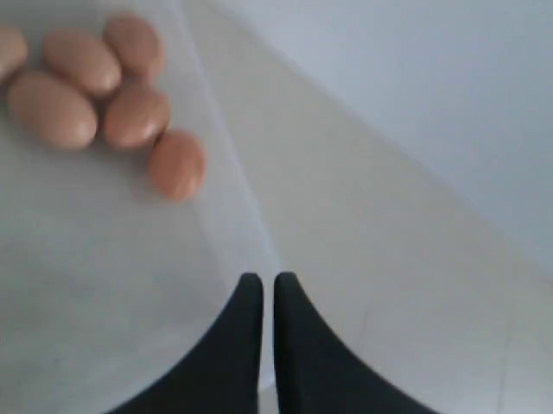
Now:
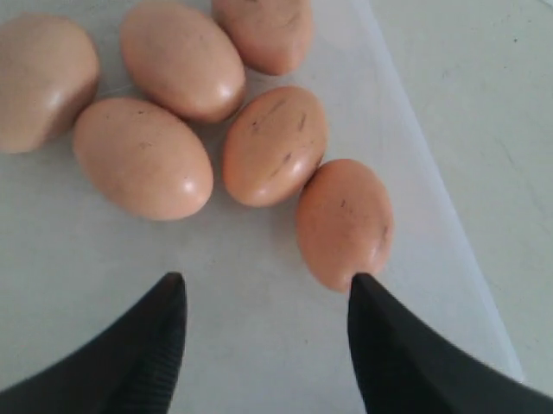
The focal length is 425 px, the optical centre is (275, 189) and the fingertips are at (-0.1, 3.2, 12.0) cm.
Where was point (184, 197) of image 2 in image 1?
[77, 134]
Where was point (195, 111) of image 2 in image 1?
[89, 90]
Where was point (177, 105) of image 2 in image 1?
[78, 84]
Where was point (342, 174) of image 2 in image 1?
[177, 135]
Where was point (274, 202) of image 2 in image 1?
[135, 145]
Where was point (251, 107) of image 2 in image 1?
[124, 94]
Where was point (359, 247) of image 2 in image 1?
[185, 173]
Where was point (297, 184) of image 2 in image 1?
[150, 137]
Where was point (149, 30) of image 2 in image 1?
[65, 44]
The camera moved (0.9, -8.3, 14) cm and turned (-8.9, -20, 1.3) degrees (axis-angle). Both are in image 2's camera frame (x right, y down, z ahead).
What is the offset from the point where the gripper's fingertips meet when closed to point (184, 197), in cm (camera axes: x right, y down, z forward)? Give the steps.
Same point in image 1: (77, 134)
Lens distortion: small
With the camera's turn undone = (77, 134) rotated by (8.9, 20, -1.3) degrees = (233, 75)
Shift in y = 75 - 197 = -122 px
Pixels from centre = 75 - 189 = -114 px
Depth = (focal length * move down - pixels from centre * move ahead) / shift = (425 * (-8.3) - (-114) * 14) / (-122) = (-3527.5 - (-1596)) / (-122) = -1931.5 / (-122) = 15.8 cm
Right of the camera = (x - centre x) * depth / focal length = (184 - 275) * 15.8 / 425 = -3.4 cm
Down from the camera = (y - centre y) * depth / focal length = (197 - 189) * 15.8 / 425 = 0.3 cm
From the fingertips = (right, down, depth) - fingertips = (-3.4, 0.3, 15.8) - (-0.1, 3.2, 12.0) = (-3.3, -2.9, 3.8) cm
Is that point where the fingertips would close? no
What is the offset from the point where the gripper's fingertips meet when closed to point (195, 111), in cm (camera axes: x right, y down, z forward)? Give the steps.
Same point in image 1: (89, 90)
Lens distortion: small
With the camera's turn undone = (89, 90) rotated by (8.9, 20, -1.3) degrees = (241, 31)
Shift in y = 31 - 111 = -80 px
Pixels from centre = 31 - 189 = -158 px
Depth = (focal length * move down - pixels from centre * move ahead) / shift = (425 * (-8.3) - (-158) * 14) / (-80) = (-3527.5 - (-2212)) / (-80) = -1315.5 / (-80) = 16.4 cm
Right of the camera = (x - centre x) * depth / focal length = (195 - 275) * 16.4 / 425 = -3.1 cm
Down from the camera = (y - centre y) * depth / focal length = (111 - 189) * 16.4 / 425 = -3.0 cm
From the fingertips = (right, down, depth) - fingertips = (-3.1, -3.0, 16.4) - (-0.1, 3.2, 12.0) = (-3.0, -6.2, 4.4) cm
Is that point where the fingertips would close? no
